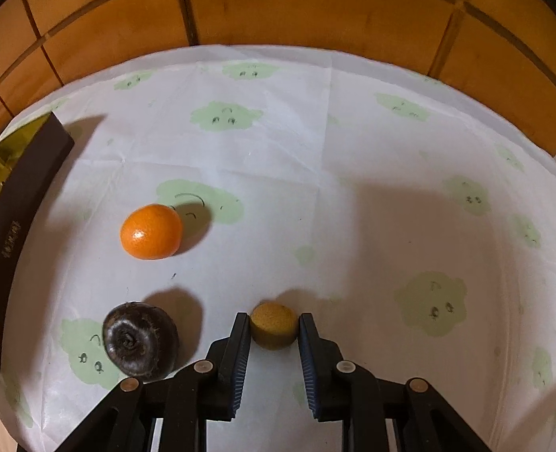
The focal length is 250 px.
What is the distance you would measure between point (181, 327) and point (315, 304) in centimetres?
7.9

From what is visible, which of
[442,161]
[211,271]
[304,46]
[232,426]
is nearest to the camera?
[232,426]

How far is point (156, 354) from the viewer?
0.099 m

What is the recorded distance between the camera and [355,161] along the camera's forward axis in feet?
0.608

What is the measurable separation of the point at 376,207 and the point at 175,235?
13.6cm

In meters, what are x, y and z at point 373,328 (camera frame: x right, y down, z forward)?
(0.057, 0.059, 0.127)

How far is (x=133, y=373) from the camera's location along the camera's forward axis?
9.3 cm

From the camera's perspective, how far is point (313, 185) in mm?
172

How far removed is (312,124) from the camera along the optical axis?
204 millimetres

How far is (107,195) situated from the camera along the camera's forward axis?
0.544 ft

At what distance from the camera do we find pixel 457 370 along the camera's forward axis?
0.363 ft

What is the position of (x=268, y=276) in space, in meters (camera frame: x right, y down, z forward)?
(-0.005, 0.030, 0.141)

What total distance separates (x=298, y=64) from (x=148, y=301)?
0.301m

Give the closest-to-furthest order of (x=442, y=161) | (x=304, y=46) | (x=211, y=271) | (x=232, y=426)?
1. (x=232, y=426)
2. (x=211, y=271)
3. (x=442, y=161)
4. (x=304, y=46)

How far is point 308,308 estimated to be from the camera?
0.434 feet

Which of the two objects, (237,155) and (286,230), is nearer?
(286,230)

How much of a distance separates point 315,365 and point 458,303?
13.1 cm

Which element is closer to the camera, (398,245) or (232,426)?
(232,426)

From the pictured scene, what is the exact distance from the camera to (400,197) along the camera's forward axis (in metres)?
0.171

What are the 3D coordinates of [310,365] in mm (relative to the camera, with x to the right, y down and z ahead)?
(12, 51, 78)

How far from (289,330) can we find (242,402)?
2.04 inches

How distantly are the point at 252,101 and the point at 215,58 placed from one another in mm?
137

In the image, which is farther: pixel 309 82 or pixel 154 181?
pixel 309 82
